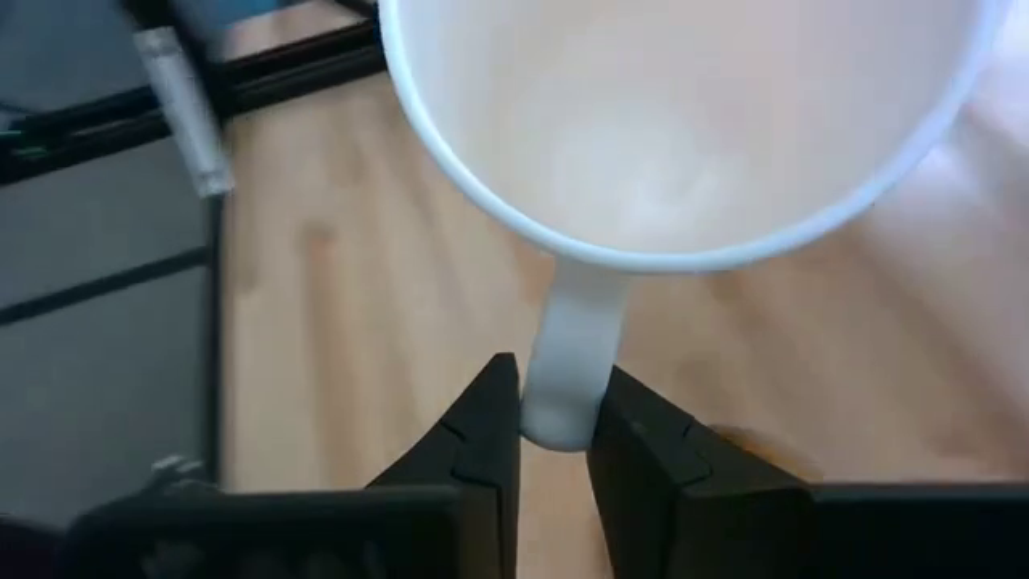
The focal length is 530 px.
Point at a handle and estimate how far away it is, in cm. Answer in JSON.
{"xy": [581, 324], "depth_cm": 9.0}
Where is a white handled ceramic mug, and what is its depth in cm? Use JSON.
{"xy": [666, 110], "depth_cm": 12.3}
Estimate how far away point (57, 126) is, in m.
0.560
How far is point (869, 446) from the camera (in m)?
0.316
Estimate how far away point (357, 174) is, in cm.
49.5
